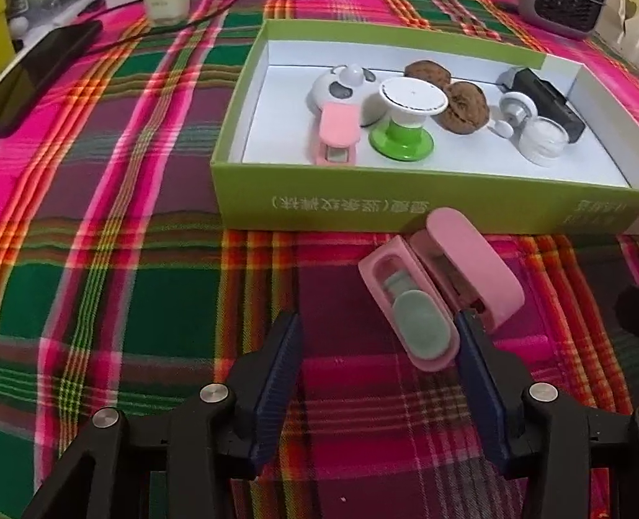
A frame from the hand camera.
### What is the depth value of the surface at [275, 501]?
That's 9.9 centimetres.

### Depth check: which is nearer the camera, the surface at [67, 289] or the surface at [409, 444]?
The closer one is the surface at [409, 444].

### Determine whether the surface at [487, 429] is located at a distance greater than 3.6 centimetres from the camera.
yes

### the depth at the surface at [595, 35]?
Its depth is about 39.1 centimetres.

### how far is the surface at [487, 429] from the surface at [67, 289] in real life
roughly 15.9 centimetres

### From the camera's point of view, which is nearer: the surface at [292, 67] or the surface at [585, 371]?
It's the surface at [585, 371].

